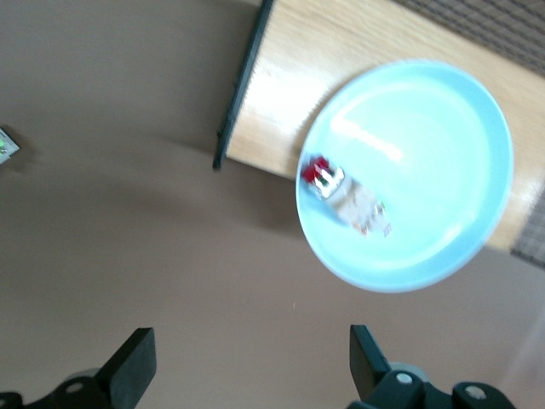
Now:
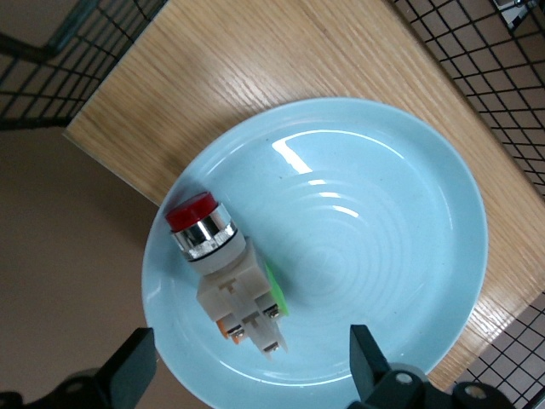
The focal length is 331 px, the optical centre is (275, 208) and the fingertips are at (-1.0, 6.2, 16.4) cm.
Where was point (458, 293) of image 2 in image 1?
[499, 162]
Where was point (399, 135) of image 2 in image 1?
[420, 75]
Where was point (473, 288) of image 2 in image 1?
[507, 158]
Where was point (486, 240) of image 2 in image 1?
[506, 126]
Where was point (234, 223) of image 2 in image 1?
[341, 168]
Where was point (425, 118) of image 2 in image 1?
[434, 57]
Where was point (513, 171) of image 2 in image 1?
[513, 67]
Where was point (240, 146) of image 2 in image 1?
[328, 124]
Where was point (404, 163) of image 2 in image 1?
[429, 91]
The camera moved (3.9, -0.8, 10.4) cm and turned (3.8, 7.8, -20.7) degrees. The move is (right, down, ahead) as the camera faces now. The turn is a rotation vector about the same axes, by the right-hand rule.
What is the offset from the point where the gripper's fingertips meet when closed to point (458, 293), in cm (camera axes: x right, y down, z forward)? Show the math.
In image 1: (499, 162)
Lens distortion: small
With the camera's turn undone = (499, 162) rotated by (-3.8, -7.8, 20.7) degrees = (437, 254)
Disparity in y = 254 - 293 = -39 px
Pixels from centre = 254 - 208 = 46 px
Depth = (focal length · move down - pixels from centre · move ahead) / disparity = (331 · (-0.8) - 46 · 10.4) / (-39) = (-264.8 - 478.4) / (-39) = -743.2 / (-39) = 19.1 cm
Right of the camera ≈ 10.7 cm
Down from the camera ≈ 5.0 cm
From the fingertips = (right, down, depth) - fingertips = (10.7, 5.0, 19.1) - (-1.0, 6.2, 16.4) = (11.7, -1.2, 2.7) cm
Would the fingertips close on that exact spot? no
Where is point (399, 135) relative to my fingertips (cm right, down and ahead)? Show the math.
In image 1: (420, 75)
Lens distortion: small
With the camera's turn undone = (420, 75) rotated by (-3.8, -7.8, 20.7) degrees = (398, 153)
Disparity in y = 153 - 135 = 18 px
Pixels from centre = 153 - 208 = -55 px
Depth = (focal length · move down - pixels from centre · move ahead) / disparity = (331 · (-0.8) - (-55) · 10.4) / 18 = (-264.8 - (-572)) / 18 = 307.2 / 18 = 17.1 cm
Right of the camera = (x - centre x) · depth / focal length = (399 - 275) · 17.1 / 331 = 6.4 cm
Down from the camera = (y - centre y) · depth / focal length = (135 - 208) · 17.1 / 331 = -3.8 cm
From the fingertips = (right, down, depth) - fingertips = (6.4, -3.8, 17.1) - (-1.0, 6.2, 16.4) = (7.4, -10.0, 0.7) cm
Would the fingertips close on that exact spot? no
